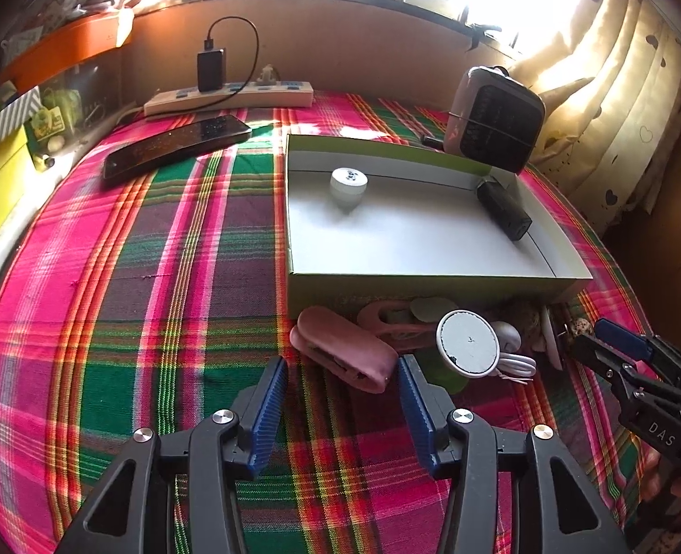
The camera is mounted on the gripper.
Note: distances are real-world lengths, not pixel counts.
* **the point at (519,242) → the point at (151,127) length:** 18.0 inches.
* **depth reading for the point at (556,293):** 6.6 inches.
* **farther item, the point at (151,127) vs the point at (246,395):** The point at (151,127).
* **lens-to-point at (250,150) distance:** 9.6 inches.
